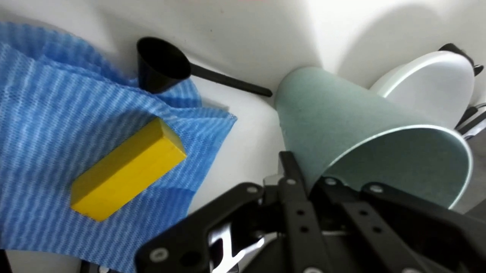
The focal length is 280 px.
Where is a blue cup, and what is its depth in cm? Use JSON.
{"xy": [322, 110], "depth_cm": 16.3}
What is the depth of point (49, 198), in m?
0.206
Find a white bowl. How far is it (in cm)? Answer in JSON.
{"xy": [429, 91], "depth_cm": 29.1}
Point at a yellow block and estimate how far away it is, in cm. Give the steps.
Location: (128, 170)
Edges: (76, 211), (176, 133)
Apparent size = √((176 − 76)² + (211 − 133)²) = 127 px
Actual size ≈ 8.6 cm
Depth = focal length × actual size / apparent size = 280 × 8.6 / 127 = 19.0 cm
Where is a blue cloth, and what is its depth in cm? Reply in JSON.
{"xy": [41, 152], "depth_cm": 18.4}
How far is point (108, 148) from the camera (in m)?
0.205
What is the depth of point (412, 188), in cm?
17.7
